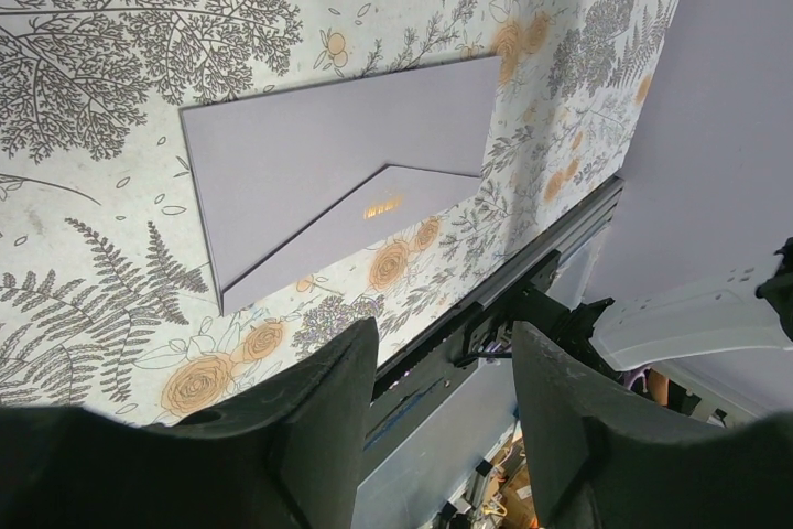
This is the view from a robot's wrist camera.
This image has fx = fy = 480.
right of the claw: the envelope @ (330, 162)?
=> No
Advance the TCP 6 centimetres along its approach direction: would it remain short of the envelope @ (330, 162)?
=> Yes
